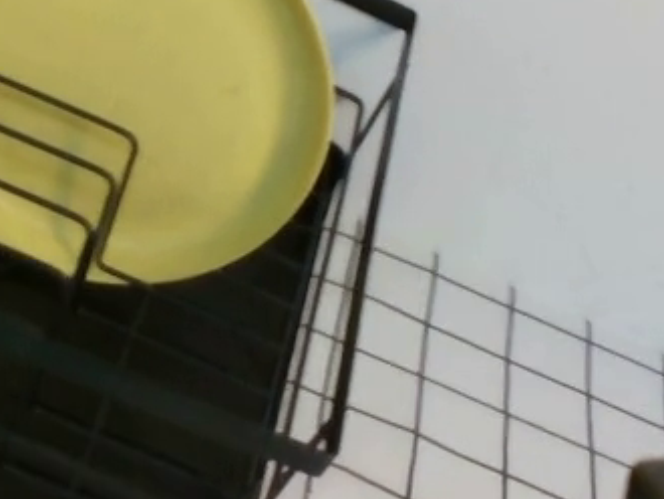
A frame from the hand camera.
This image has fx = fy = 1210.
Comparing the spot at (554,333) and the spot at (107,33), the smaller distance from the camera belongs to the spot at (107,33).
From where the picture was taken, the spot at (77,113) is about 495 millimeters away.
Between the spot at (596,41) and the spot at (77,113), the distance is 255 millimeters.
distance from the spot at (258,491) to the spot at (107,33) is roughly 198 millimeters
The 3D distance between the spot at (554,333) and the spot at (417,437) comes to 138 millimeters.
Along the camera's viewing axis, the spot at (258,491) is 490 millimeters out.
